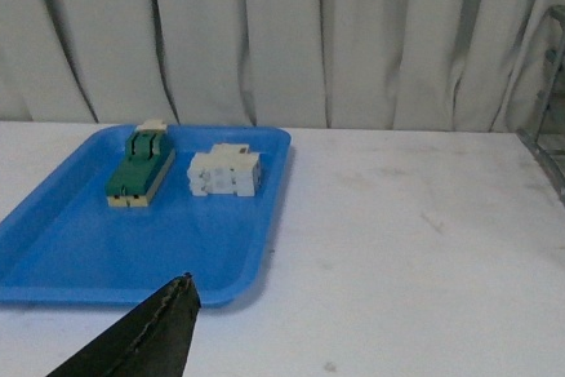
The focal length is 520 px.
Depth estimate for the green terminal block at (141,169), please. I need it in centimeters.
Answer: 59.4
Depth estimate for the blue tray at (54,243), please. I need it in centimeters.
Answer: 52.3
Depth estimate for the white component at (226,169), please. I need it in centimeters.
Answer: 58.1
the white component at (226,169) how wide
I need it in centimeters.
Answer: 8.2
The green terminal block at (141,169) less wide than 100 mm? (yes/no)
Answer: Yes
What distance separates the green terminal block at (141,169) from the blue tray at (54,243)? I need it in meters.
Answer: 0.120
